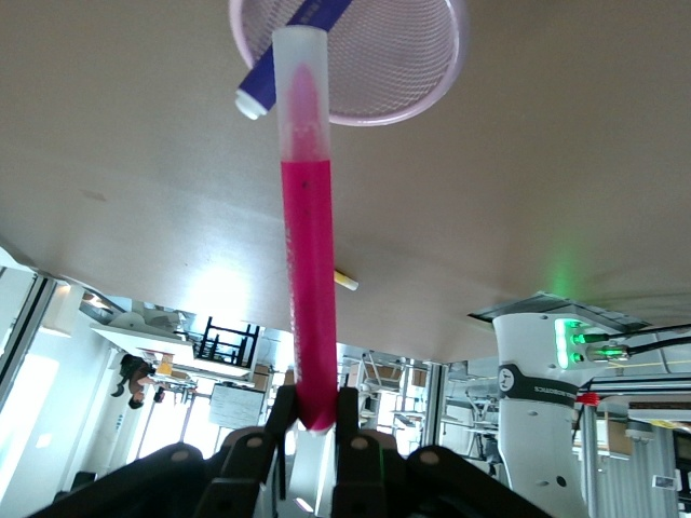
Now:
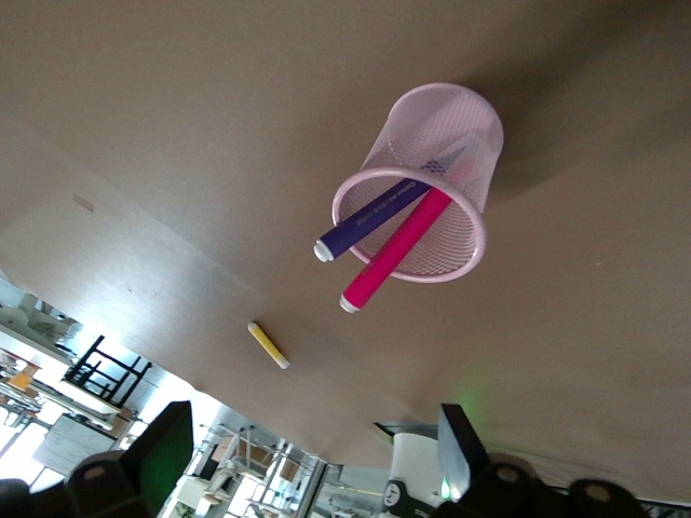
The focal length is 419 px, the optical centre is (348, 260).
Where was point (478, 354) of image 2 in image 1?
[552, 202]
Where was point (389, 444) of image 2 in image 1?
[491, 330]
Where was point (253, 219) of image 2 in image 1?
[238, 141]
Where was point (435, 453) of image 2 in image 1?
[542, 326]
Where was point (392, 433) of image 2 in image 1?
[490, 319]
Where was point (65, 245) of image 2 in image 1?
[111, 243]
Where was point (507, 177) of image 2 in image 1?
out of view
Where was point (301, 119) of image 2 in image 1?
out of view
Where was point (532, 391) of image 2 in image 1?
[635, 223]
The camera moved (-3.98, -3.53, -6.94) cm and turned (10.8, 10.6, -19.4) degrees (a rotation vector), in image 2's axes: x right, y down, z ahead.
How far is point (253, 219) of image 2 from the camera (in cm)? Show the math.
In image 1: (238, 141)
Lens distortion: small
Corrected for the turn = (238, 141) rotated by (-10.8, -10.6, 19.4) degrees = (193, 174)
Disparity in x = 193 − 253 = -60 px
Pixels from centre = 193 − 348 = -155 px
Depth = (focal length × move right − pixels from centre × move ahead) ÷ disparity = (419 × (-3.98) − (-155) × (-6.94)) ÷ (-60) = (-1667.62 − 1075.7) ÷ (-60) = -2743.32 ÷ (-60) = 45.7 cm
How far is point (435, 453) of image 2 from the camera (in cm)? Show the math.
In image 1: (542, 326)
Lens distortion: small
Corrected for the turn = (542, 326) rotated by (-10.8, -10.6, 19.4) degrees = (419, 452)
Disparity in x = 419 − 435 = -16 px
Pixels from centre = 419 − 348 = 71 px
Depth = (focal length × move right − pixels from centre × move ahead) ÷ disparity = (419 × (-3.98) − 71 × (-6.94)) ÷ (-16) = (-1667.62 − (-492.74)) ÷ (-16) = -1174.88 ÷ (-16) = 73.4 cm
